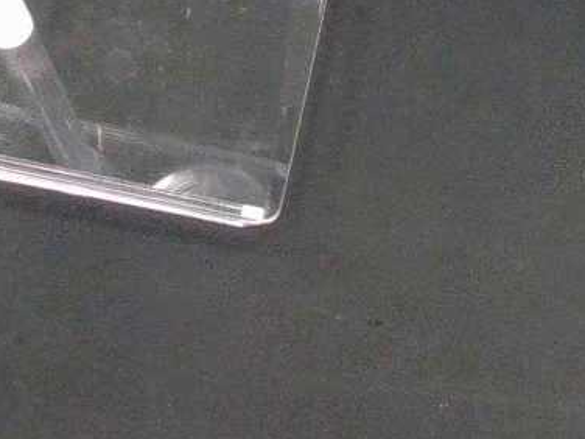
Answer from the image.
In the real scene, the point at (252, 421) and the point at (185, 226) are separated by 6 cm, point to point.
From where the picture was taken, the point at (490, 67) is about 32 cm away.
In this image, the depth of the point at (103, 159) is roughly 31 cm.
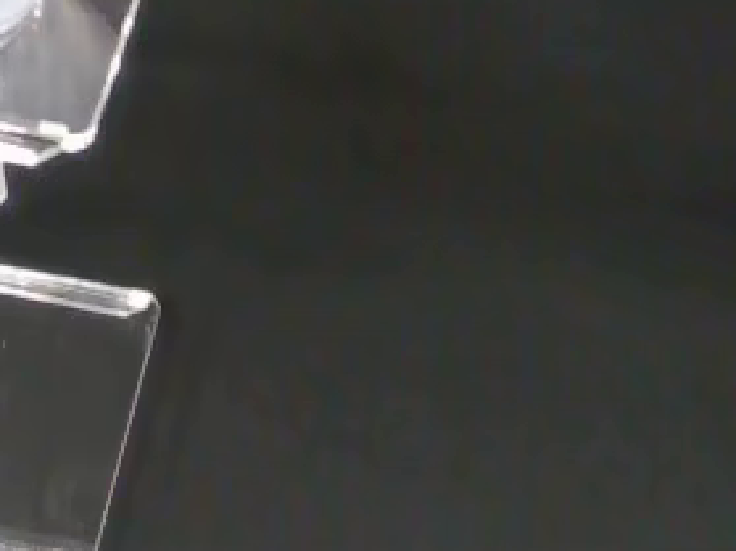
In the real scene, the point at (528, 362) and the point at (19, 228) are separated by 17 cm, point to point.
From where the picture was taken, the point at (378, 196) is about 56 cm away.
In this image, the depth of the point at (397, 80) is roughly 59 cm.
